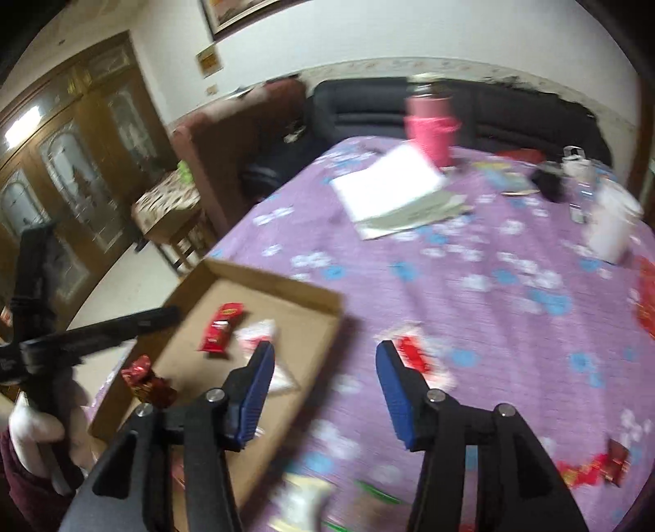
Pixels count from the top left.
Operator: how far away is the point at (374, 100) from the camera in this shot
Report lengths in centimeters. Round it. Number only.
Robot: 111
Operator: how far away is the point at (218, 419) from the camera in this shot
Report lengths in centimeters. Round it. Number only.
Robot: 7
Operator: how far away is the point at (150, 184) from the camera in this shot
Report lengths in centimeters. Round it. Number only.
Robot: 237
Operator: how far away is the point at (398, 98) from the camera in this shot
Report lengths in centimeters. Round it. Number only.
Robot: 104
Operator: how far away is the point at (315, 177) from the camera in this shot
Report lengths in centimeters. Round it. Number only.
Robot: 45
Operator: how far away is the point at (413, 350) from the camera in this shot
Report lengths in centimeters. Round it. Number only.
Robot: 20
